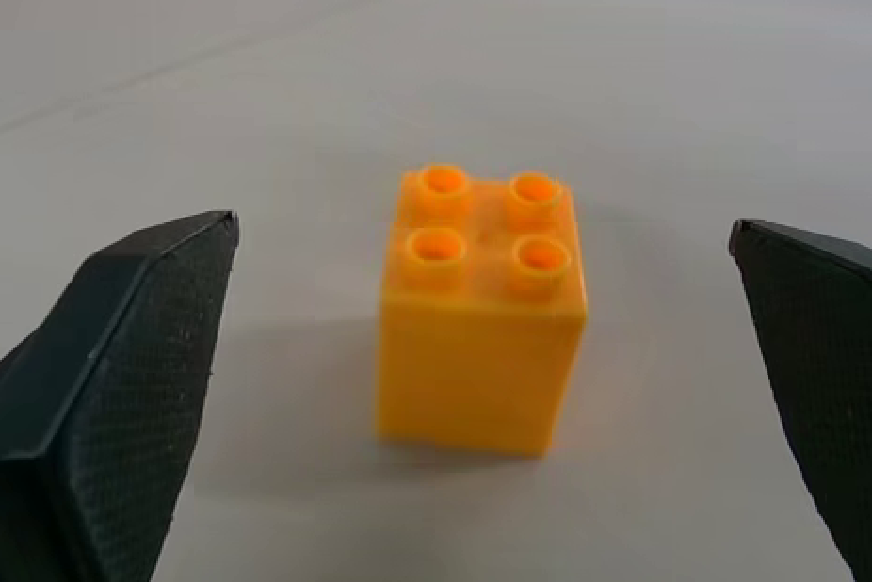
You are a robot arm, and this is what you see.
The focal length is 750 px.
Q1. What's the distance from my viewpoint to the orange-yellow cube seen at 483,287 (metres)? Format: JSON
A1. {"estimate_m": 0.114}

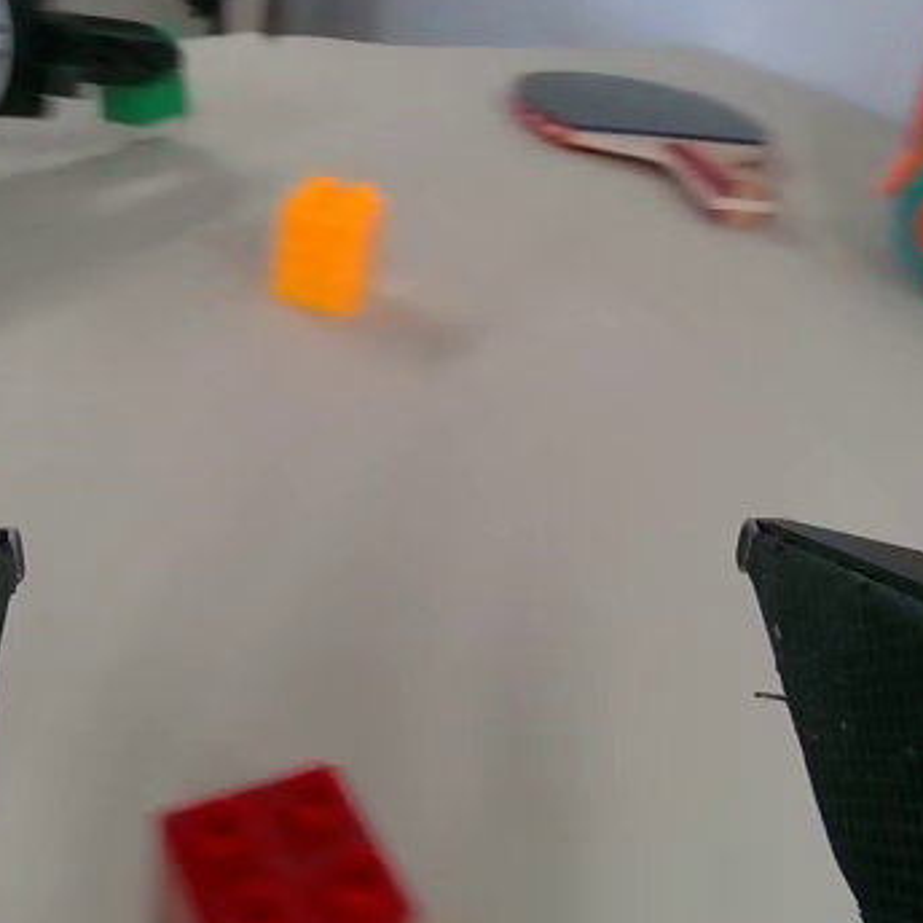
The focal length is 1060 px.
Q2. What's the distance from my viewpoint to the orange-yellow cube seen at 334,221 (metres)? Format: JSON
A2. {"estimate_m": 0.374}

